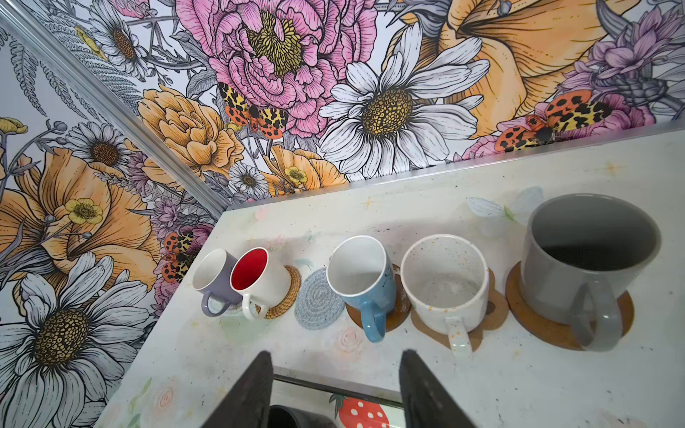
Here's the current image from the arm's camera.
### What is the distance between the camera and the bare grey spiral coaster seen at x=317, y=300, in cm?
43

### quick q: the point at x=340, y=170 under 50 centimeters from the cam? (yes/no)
no

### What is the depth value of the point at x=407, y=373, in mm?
81

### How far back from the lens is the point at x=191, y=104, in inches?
22

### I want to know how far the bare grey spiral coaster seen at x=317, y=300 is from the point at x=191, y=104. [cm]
52

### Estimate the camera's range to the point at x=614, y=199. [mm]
210

